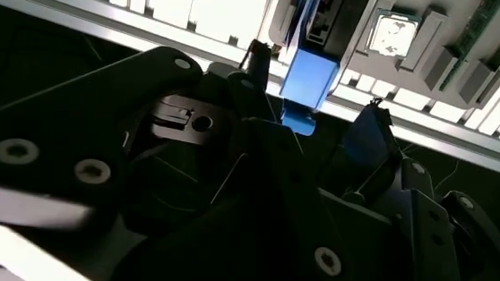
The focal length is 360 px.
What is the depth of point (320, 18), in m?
0.15
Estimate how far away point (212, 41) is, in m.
0.32
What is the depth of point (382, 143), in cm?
13.1
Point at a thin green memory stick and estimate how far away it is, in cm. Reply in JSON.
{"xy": [499, 2], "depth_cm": 26.3}
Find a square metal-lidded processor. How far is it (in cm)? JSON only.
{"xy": [390, 35], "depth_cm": 29.1}
